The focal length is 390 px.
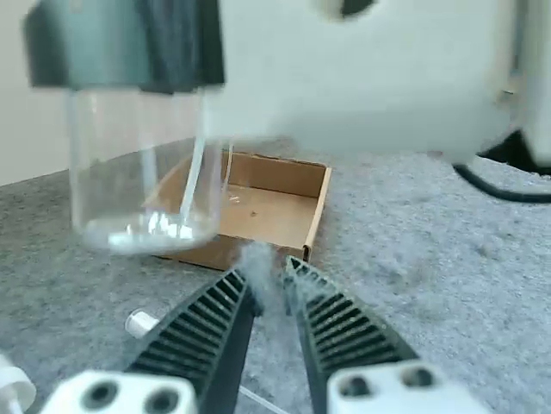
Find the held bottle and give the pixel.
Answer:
[138, 172]

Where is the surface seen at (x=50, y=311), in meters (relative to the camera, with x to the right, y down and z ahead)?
(-0.163, 0.078, 0.285)

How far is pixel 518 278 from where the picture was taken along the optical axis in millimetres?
358

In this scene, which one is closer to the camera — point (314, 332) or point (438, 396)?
point (438, 396)

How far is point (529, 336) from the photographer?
296 mm

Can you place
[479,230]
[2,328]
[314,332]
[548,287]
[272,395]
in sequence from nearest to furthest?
[314,332] < [272,395] < [2,328] < [548,287] < [479,230]

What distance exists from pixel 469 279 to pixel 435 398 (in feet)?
1.047

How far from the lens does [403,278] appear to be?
0.347 meters

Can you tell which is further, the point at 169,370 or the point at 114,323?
the point at 114,323

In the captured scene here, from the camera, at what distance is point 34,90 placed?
15.93 inches

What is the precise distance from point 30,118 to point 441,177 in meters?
0.516

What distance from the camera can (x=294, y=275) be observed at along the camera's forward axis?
4.62 inches

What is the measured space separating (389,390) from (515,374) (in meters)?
0.251

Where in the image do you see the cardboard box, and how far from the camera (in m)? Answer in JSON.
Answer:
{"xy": [268, 216], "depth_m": 0.421}

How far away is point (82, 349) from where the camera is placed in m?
0.258

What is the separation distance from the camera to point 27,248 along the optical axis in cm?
34.6

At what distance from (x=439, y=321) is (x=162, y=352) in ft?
0.886

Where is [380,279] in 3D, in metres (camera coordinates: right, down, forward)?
(0.093, 0.065, 0.344)

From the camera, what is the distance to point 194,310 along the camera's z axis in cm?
10.5
